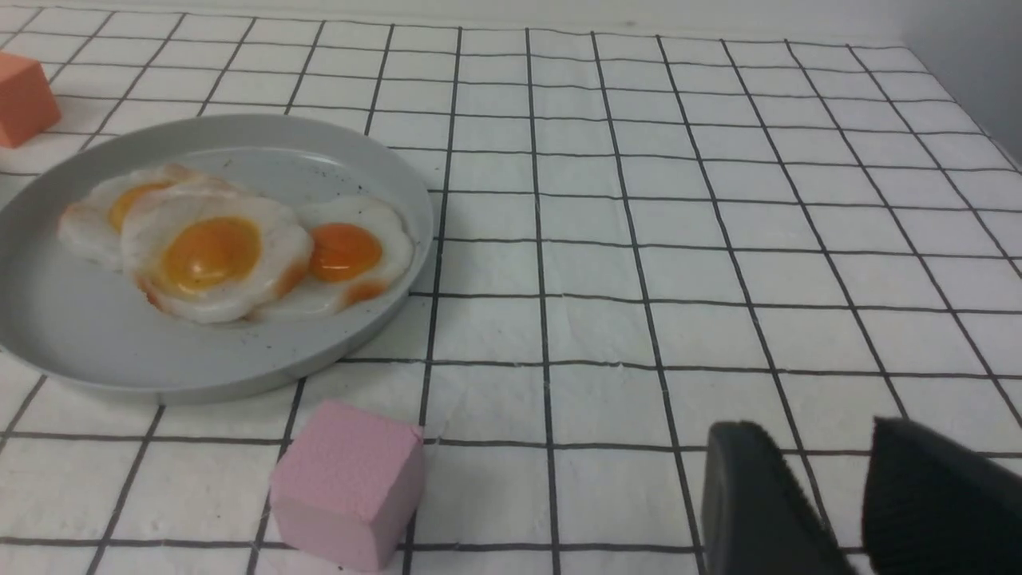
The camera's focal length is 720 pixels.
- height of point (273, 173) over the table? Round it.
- 0 cm
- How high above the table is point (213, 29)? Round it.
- 0 cm
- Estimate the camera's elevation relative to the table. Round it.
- 22 cm
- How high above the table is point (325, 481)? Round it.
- 3 cm
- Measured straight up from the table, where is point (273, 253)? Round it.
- 2 cm
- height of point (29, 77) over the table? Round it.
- 3 cm
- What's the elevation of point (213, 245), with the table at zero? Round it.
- 2 cm
